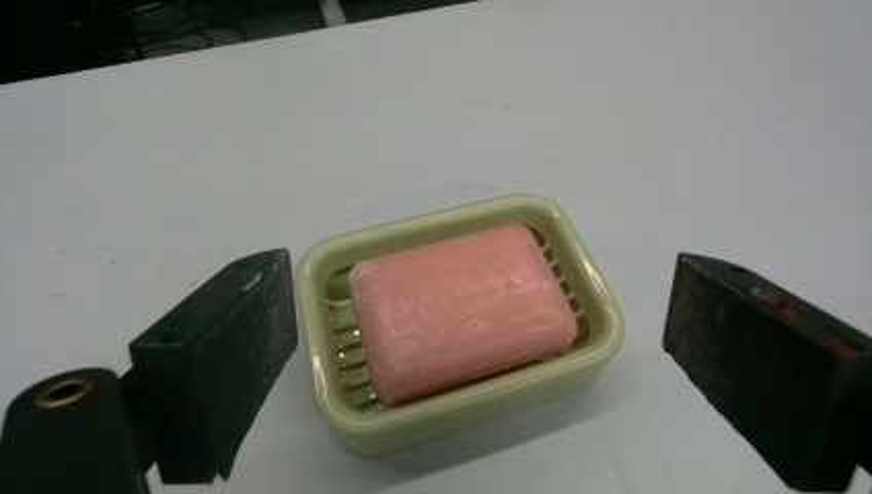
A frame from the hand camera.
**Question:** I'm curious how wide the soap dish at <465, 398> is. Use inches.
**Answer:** 4.7in

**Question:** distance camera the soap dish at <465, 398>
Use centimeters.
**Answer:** 15.6cm

